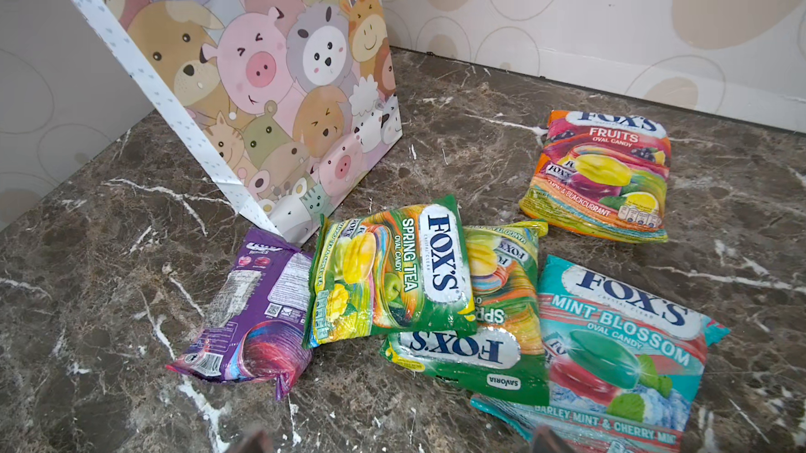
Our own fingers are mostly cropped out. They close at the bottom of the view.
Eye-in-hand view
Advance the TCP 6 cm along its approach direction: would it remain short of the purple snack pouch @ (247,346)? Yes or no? yes
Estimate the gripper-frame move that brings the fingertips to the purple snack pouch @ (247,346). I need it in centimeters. 12.6 cm left, then 8.6 cm down, then 14.8 cm forward
